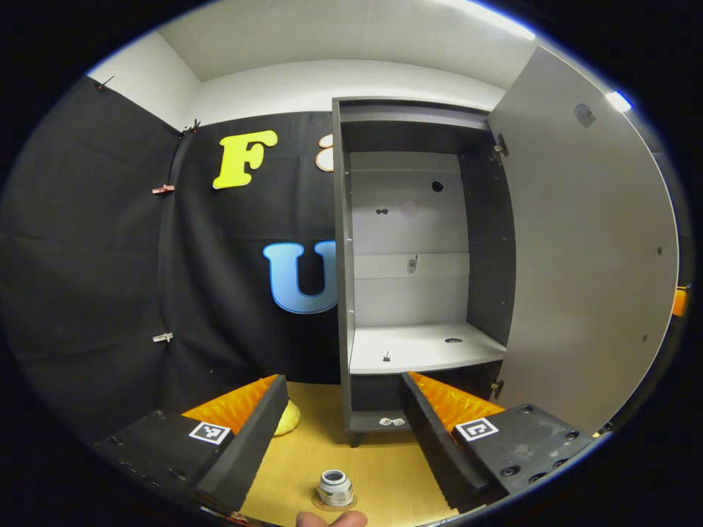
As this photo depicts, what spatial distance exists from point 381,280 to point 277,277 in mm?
401

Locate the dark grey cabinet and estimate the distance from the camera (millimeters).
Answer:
[414, 256], 684 millimeters

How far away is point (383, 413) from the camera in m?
0.476

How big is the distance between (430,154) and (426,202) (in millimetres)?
203

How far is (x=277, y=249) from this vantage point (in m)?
0.852

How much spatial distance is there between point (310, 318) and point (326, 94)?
1243mm

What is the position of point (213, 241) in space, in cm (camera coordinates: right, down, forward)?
(-56.1, -10.2, 83.4)

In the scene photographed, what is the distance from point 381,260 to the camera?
2.248 feet

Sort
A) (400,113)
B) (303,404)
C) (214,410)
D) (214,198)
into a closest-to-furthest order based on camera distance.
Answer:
(214,410), (400,113), (303,404), (214,198)

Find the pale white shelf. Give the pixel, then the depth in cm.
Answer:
[421, 350], 48.1 cm

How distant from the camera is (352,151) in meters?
0.677

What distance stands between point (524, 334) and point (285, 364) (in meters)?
0.858

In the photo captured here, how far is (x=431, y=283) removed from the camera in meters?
0.687

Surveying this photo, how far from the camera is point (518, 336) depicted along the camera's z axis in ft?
1.177

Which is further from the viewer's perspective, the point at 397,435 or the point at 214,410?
the point at 397,435

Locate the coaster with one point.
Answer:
(315, 502)

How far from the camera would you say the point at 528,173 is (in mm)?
314

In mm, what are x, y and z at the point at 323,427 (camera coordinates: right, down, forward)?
(-79, 577, 556)

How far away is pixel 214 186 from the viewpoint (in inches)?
32.89

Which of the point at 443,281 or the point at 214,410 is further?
the point at 443,281

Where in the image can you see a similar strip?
(494, 16)
